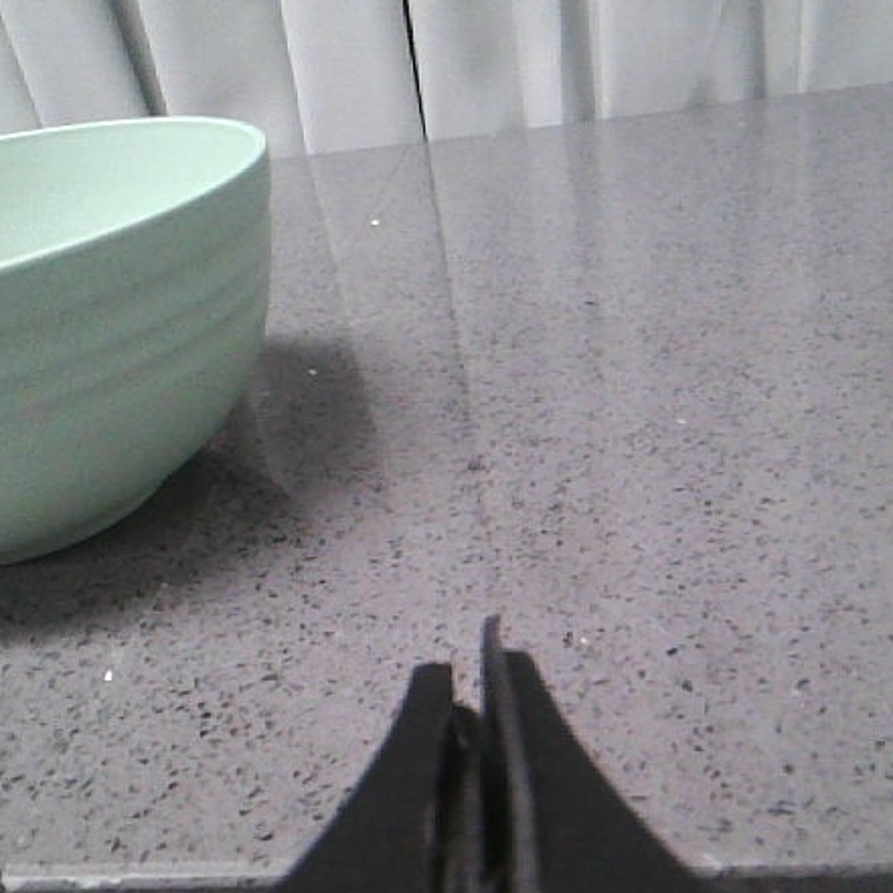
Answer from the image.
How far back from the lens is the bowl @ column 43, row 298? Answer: 8.6 inches
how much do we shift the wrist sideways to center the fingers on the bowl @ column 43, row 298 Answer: 3.7 inches to the left
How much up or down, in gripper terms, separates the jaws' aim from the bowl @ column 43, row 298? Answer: 1.1 inches up
